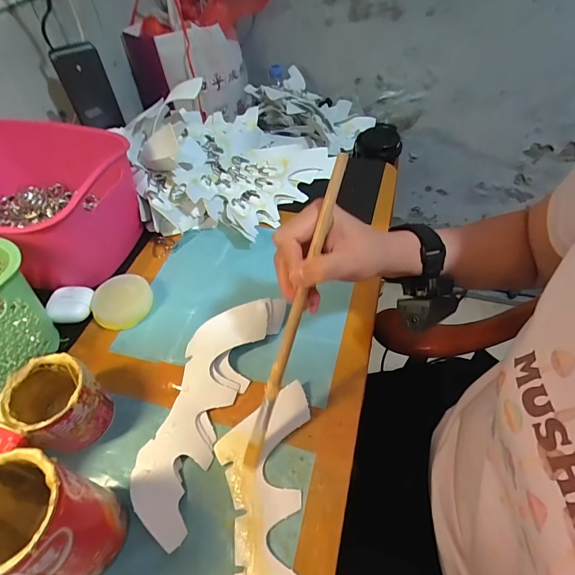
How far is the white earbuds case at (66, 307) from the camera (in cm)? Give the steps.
Endpoints: (45, 306), (90, 306)
Actual span ≈ 5.4 cm
Span in pixels = 90 − 45 = 45 px
Focal length ≈ 370 px
Distance = focal length × actual span ÷ span in pixels = 370 × 5.4 ÷ 45 = 44.4 cm
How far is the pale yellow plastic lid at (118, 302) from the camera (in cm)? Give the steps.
Endpoints: (90, 303), (153, 302)
Actual span ≈ 7.4 cm
Span in pixels = √((153 − 90)² + (303 − 302)²) = 63 px
Distance = focal length × actual span ÷ span in pixels = 370 × 7.4 ÷ 63 = 43.5 cm
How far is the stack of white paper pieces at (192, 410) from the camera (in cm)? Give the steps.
Endpoints: (275, 298), (162, 549)
Actual span ≈ 26.9 cm
Span in pixels = √((275 − 162)² + (549 − 298)²) = 275 px
Distance = focal length × actual span ÷ span in pixels = 370 × 26.9 ÷ 275 = 36.2 cm
